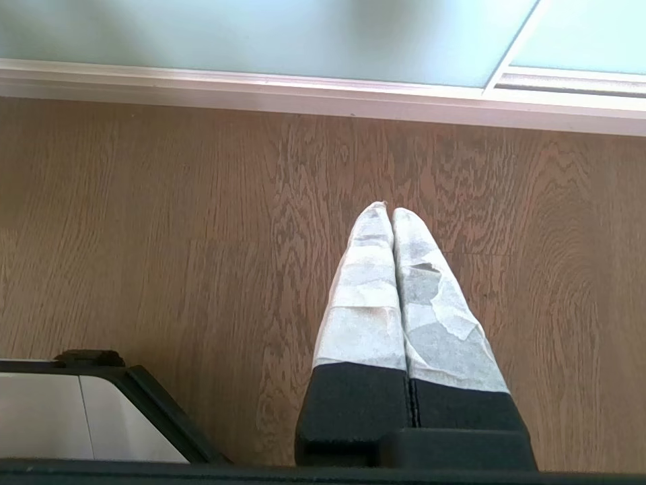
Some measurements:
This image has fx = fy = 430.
How far is the point at (253,325) from the point at (118,233), in m? Round it. Reply in plain English.
They're about 0.27 meters apart.
What's the depth of the point at (270,213) in this frame, in m? Round it. Reply in plain English.
0.73 meters or so.
How far is the point at (292,339) from the point at (235,377), in m? Round it. Reply in plain English.
roughly 0.11 meters
At what distance from the camera does the point at (118,233) appear, in m? Round it. Reply in plain English.
0.73 meters.
From the camera's point of view, is the point at (30,448) or the point at (564,58) farther away? Reply in plain English.
The point at (564,58) is further.
